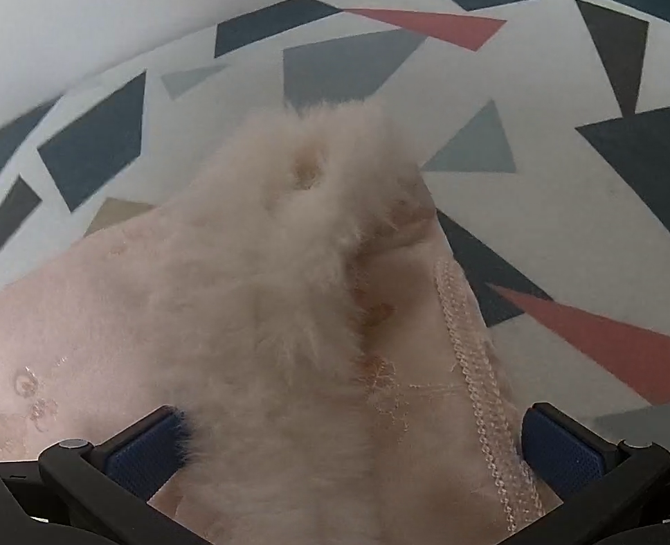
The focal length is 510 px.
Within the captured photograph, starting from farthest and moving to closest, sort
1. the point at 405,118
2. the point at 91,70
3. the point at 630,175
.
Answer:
1. the point at 91,70
2. the point at 405,118
3. the point at 630,175

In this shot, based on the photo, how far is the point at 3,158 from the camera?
1.245 ft

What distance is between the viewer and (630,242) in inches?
7.61

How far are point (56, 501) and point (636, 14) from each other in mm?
430

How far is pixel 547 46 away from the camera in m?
0.296

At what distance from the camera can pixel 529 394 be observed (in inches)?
6.53

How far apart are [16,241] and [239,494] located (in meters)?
0.255

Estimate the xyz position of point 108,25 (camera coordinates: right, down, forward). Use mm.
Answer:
(-211, -228, 407)

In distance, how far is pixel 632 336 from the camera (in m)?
0.169

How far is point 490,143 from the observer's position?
9.71 inches

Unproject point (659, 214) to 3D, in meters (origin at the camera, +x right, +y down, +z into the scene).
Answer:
(0.144, -0.027, 0.198)

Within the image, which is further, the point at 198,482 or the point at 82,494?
the point at 198,482

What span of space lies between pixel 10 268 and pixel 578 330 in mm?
310

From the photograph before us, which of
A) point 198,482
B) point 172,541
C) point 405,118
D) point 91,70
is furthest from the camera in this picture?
point 91,70

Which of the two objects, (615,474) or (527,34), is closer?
(615,474)

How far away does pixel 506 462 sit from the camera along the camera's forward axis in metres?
0.132

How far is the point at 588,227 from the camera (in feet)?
0.665

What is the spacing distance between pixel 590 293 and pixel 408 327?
0.265 feet

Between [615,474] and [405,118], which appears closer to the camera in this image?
[615,474]

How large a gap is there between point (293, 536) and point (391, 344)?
0.064 meters

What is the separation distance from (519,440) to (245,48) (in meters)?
0.347

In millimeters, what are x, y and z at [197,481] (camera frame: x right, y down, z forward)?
(-40, 60, 139)

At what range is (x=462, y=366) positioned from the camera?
150 millimetres
